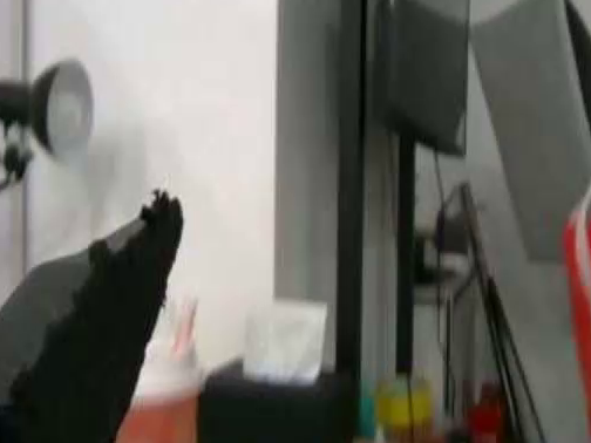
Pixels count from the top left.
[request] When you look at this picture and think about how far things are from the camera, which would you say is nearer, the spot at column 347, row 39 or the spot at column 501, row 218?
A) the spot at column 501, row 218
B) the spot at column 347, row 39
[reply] B) the spot at column 347, row 39
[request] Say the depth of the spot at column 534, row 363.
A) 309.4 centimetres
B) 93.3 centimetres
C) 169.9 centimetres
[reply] A) 309.4 centimetres
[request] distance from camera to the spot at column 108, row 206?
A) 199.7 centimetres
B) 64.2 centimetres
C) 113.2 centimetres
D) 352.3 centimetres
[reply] C) 113.2 centimetres
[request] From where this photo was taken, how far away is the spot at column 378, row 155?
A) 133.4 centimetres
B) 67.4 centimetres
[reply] A) 133.4 centimetres
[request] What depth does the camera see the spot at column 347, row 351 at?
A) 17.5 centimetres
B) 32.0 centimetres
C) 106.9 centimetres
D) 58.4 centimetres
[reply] C) 106.9 centimetres
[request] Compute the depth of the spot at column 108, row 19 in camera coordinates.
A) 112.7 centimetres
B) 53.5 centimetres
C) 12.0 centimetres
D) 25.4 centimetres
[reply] A) 112.7 centimetres
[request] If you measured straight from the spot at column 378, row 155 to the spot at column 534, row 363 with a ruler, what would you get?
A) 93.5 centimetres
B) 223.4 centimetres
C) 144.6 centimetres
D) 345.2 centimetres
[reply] B) 223.4 centimetres
